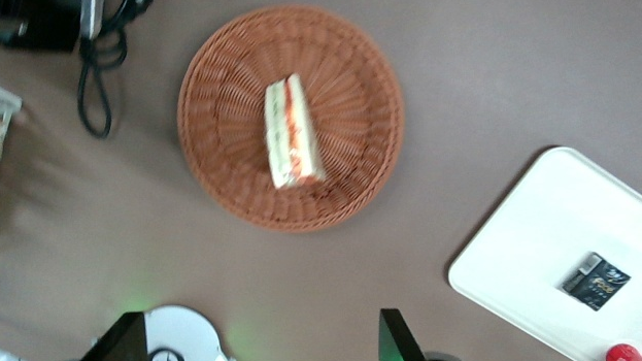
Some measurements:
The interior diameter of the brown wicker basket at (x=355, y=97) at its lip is 27.6 cm.
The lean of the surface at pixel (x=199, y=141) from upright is 33°.
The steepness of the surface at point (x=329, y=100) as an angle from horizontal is 1°.
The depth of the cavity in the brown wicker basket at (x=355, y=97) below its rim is 4.4 cm.
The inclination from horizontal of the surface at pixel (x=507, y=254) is 0°.
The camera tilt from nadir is 17°.
